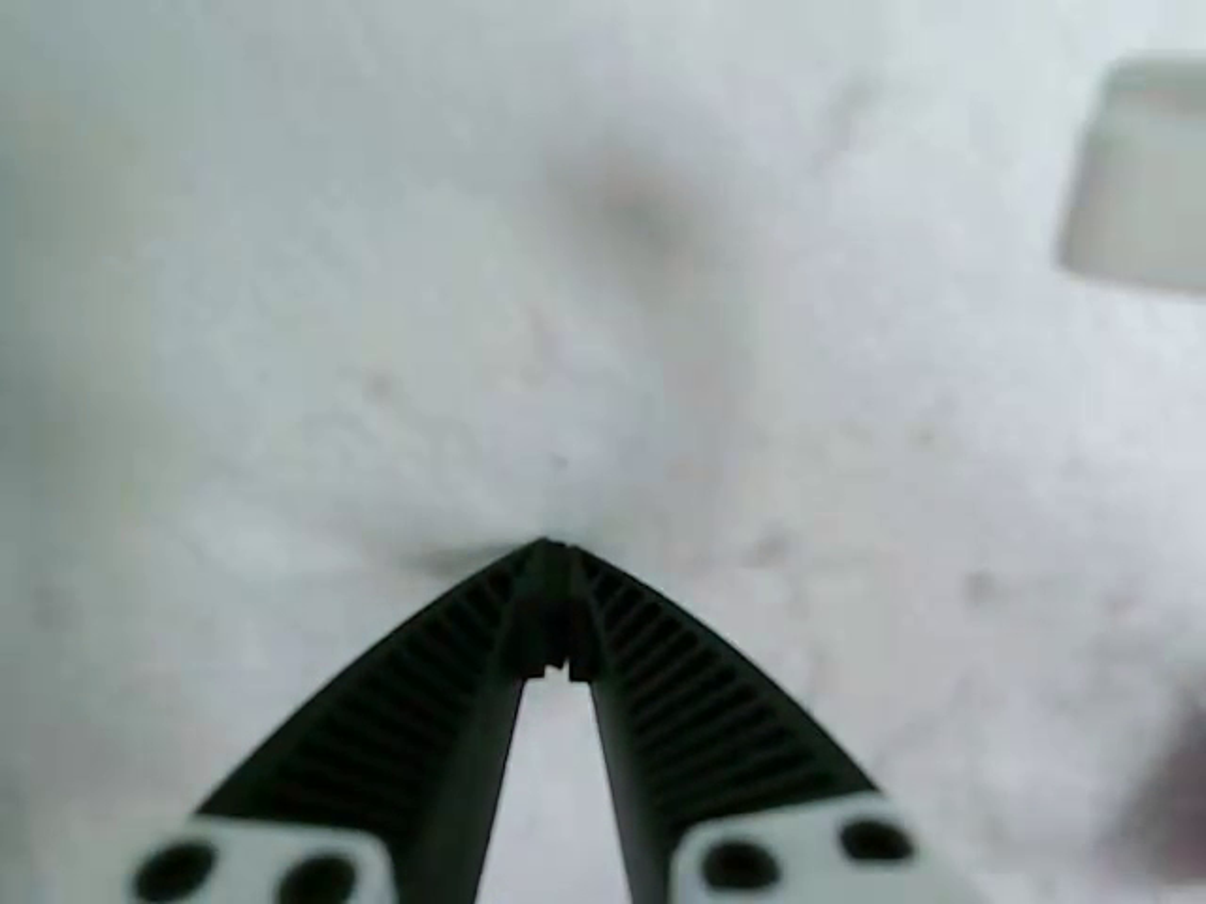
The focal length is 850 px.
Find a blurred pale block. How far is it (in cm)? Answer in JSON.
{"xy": [1140, 170], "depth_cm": 11.4}
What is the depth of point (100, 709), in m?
0.161
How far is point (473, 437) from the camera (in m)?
0.135
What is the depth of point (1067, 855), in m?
0.182
